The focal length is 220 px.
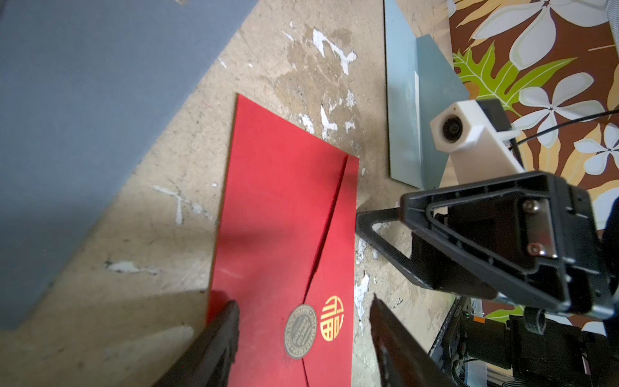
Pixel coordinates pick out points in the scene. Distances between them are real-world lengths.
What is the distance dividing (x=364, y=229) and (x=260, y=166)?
0.101 m

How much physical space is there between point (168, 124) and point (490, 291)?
0.189 metres

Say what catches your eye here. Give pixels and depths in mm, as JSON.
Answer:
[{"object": "gold character", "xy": [331, 318], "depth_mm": 143}, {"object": "round seal", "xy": [300, 331], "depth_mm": 123}]

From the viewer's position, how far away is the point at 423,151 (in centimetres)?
30.4

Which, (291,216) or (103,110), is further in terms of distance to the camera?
(291,216)

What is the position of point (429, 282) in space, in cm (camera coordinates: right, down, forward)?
(9.6, 6.8, 17.1)

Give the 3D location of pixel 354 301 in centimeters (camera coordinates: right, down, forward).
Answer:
(3.5, 7.8, 16.3)

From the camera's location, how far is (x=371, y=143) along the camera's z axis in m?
0.207

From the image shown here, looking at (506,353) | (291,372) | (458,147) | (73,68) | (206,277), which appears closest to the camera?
(73,68)

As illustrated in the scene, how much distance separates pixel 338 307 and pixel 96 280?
5.12 inches

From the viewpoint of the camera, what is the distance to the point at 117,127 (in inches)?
2.86

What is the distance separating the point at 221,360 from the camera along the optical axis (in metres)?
0.080

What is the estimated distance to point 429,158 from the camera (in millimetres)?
300

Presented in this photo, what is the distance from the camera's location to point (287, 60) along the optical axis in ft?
0.442

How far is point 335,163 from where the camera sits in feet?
0.523

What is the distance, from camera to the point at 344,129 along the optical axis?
17.6 cm

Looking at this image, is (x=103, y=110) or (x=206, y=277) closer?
(x=103, y=110)

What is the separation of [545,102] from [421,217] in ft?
2.215
